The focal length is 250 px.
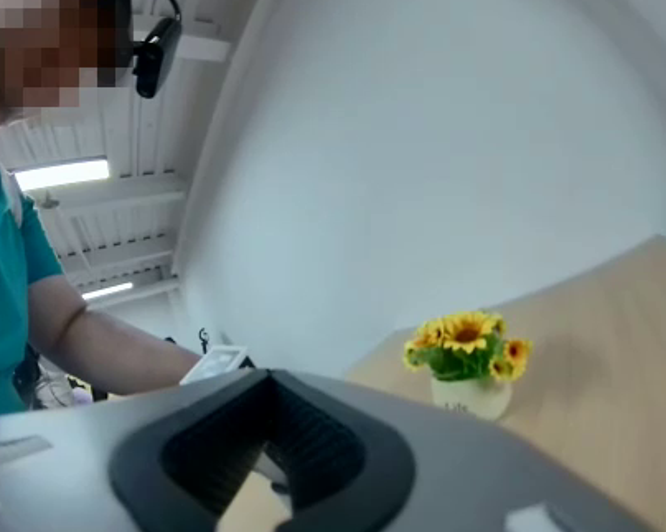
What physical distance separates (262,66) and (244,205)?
893mm

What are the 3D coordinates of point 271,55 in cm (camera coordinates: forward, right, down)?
(106.1, -26.9, -113.7)

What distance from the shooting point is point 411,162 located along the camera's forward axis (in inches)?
33.10

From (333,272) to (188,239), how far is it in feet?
7.52

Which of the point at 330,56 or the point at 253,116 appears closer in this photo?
the point at 330,56

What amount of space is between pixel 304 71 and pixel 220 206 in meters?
1.29

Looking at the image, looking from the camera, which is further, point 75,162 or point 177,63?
point 177,63

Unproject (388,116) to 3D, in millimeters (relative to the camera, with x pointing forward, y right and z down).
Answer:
(834, 219, -531)

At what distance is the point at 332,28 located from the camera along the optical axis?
0.82 m

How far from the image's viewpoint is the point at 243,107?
1.33m

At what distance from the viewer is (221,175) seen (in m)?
1.74

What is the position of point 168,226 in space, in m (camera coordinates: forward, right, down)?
(3.052, -2.347, -0.577)

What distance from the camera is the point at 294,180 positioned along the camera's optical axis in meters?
1.23

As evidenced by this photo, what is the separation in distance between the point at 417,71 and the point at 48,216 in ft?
10.56

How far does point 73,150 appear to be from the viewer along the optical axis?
1169mm

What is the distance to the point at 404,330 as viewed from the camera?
3.410 ft

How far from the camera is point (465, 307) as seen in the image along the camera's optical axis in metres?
0.85

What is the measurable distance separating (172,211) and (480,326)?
3.43m

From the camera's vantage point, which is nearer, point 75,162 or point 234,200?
point 75,162

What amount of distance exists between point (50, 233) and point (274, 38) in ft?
10.06

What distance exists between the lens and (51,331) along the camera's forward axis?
186 mm

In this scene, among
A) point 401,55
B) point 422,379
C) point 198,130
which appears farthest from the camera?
point 198,130

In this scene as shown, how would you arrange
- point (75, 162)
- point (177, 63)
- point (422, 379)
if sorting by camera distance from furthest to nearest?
point (177, 63)
point (75, 162)
point (422, 379)
